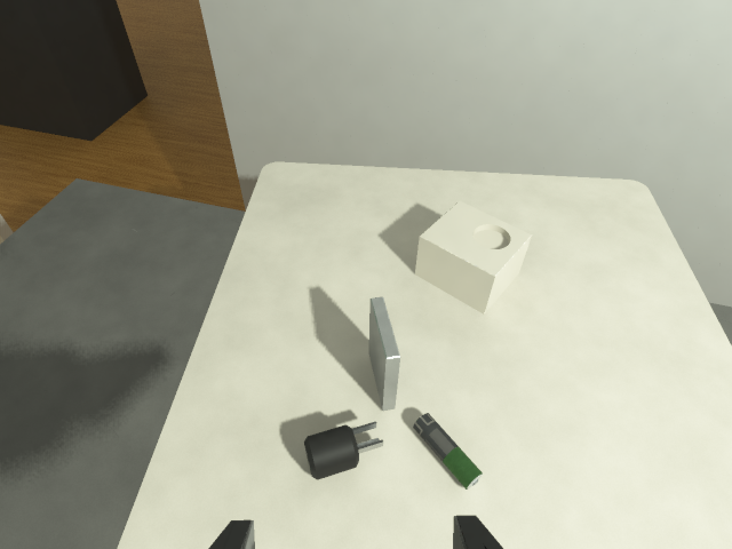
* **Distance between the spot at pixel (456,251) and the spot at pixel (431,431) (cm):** 14.1
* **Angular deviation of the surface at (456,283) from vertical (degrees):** 0
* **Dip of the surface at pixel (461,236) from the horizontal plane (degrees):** 0
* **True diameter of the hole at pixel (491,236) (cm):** 3.0
